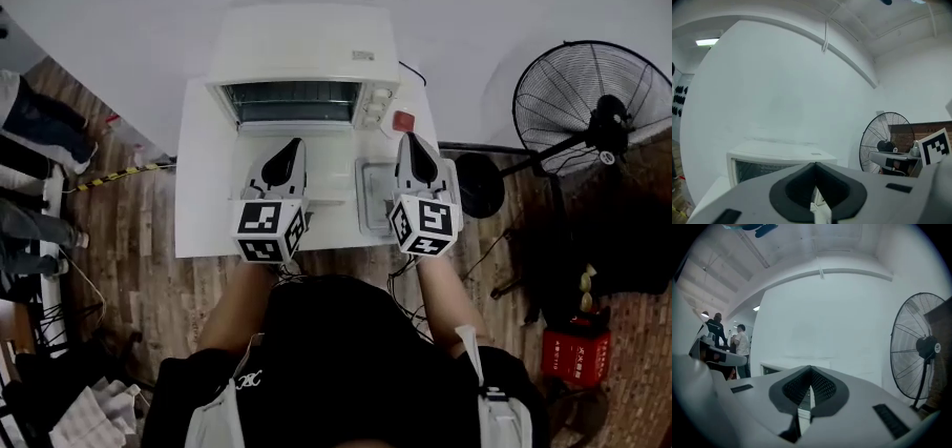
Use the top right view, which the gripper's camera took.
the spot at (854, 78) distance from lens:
38.8 inches
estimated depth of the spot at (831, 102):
27.9 inches
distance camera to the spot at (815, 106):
24.6 inches
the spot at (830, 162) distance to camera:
11.2 inches
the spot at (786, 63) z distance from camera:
22.6 inches
